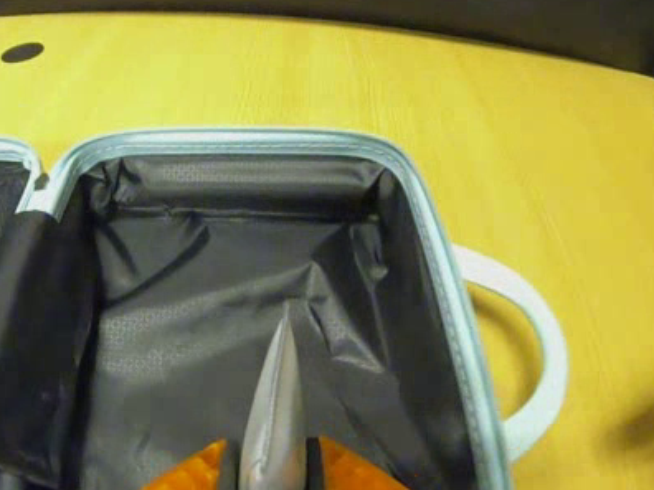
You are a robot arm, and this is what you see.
More than 20 centimeters between the camera and the yellow table located at x=631, y=192?

yes

Is the pale blue suitcase located at x=441, y=243 more in the foreground than the thin silver tube located at x=271, y=409?

no

Depth-wise, which is further back, pixel x=365, y=241 or pixel x=174, y=398?

pixel x=365, y=241

what depth is pixel x=131, y=81 at
Use cm.

approx. 49 centimeters

Tell which is farther away: pixel x=464, y=129 or pixel x=167, y=413.

pixel x=464, y=129

